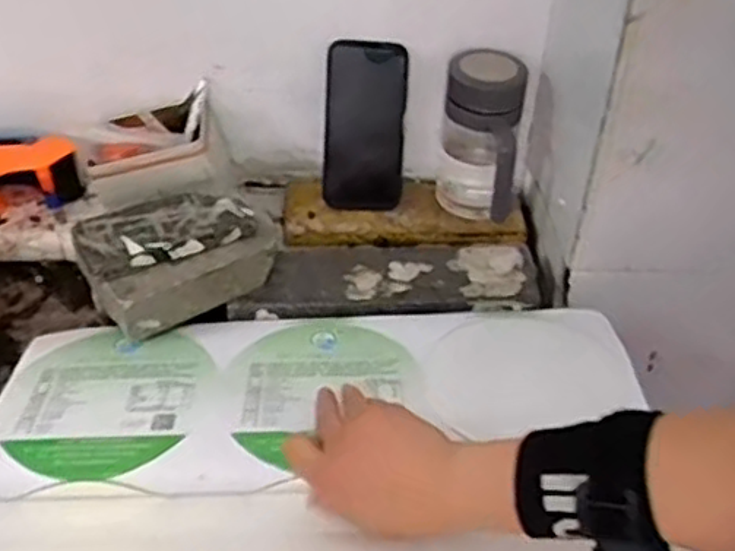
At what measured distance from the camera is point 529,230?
84.0 centimetres

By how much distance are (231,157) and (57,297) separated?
216 mm

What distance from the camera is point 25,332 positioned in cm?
75.9

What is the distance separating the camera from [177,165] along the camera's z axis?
0.765 metres

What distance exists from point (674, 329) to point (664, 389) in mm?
72

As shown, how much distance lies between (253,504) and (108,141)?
355 mm

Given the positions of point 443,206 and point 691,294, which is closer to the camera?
point 691,294

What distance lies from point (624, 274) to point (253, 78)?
0.405 metres

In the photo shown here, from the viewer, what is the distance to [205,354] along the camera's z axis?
68.0 cm

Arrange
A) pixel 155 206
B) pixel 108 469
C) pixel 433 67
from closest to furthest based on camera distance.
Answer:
pixel 108 469 → pixel 155 206 → pixel 433 67

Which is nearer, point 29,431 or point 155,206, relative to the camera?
point 29,431

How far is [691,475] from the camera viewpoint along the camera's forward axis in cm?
44.2

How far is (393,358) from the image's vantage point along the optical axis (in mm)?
678

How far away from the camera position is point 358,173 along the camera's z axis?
825 millimetres

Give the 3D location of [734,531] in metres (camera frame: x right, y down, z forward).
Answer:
(0.187, 0.130, 0.422)

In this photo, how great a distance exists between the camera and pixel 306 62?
2.613 feet

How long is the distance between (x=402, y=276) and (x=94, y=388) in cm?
26.9

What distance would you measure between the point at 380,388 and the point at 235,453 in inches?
4.72

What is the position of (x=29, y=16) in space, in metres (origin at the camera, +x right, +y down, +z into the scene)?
(-0.312, -0.241, 0.763)

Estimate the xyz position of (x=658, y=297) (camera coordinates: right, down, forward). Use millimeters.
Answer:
(271, 20, 754)

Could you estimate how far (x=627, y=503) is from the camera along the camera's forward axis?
450mm

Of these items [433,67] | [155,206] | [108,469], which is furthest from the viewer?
[433,67]

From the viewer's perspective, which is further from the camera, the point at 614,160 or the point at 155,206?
the point at 155,206
